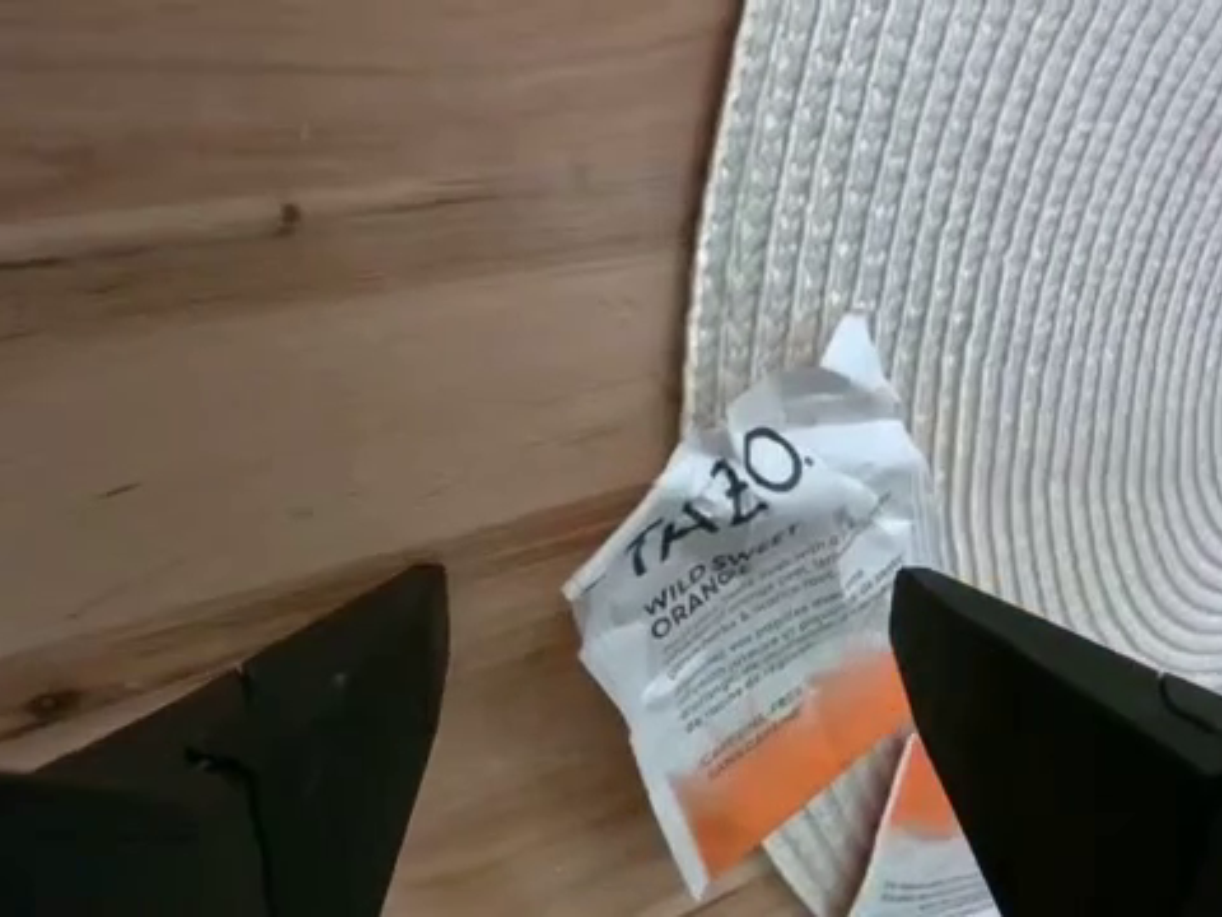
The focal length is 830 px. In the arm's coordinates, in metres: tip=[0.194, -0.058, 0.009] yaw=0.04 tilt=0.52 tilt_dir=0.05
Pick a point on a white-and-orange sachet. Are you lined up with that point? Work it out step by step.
White-and-orange sachet: at (747, 625)
Where the gripper would land: (662, 591)
Gap right in the picture ≈ 0.015 m
Gap up in the picture ≈ -0.009 m
Picture right, in the arm's axes = (cos(yaw), sin(yaw)) = (cos(0.04), sin(0.04)) = (0.999, 0.040)
Picture up, in the arm's axes = (-sin(yaw), cos(yaw)) = (-0.040, 0.999)
Move = gap right × picture right + gap up × picture up = 0.015 × (0.999, 0.040) + (-0.009) × (-0.040, 0.999) = (0.015, -0.008) m
New position = tip + move = (0.194, -0.058) + (0.015, -0.008) = (0.209, -0.066) m
Length of the move = √(0.015² + (-0.008)²) = 0.017 m
Lined up (within 0.02 m)? 0.017 < 0.02, so yes
